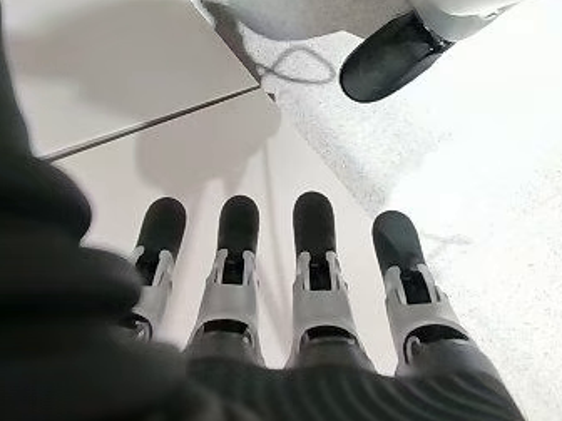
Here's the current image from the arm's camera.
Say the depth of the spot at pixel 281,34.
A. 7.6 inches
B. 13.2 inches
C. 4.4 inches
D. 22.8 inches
D
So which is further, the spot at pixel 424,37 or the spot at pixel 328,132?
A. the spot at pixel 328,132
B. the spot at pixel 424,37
A
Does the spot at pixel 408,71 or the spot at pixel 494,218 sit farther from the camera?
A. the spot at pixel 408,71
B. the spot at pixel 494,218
B
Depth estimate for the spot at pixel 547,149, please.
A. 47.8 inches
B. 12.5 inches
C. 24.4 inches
C
